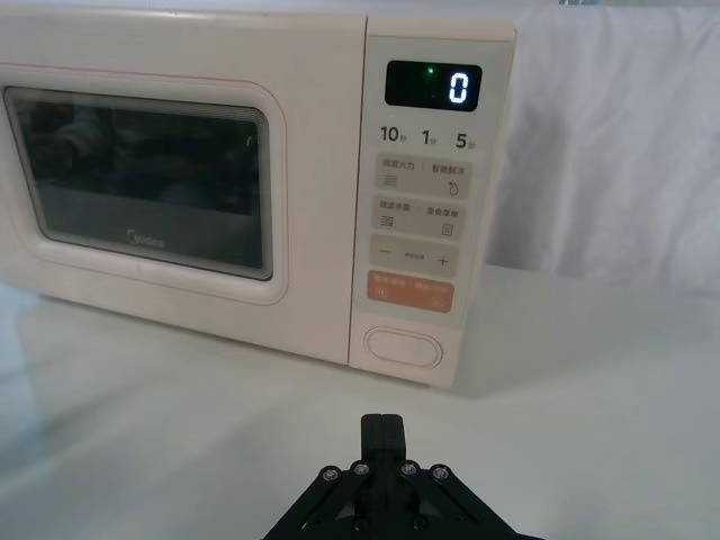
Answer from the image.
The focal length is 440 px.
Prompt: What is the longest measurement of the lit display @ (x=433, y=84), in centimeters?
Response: 5.2

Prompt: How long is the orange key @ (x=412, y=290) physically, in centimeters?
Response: 6.0

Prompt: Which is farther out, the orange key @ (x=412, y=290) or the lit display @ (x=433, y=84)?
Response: orange key

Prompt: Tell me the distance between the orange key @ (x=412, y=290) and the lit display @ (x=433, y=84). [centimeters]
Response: 13.0

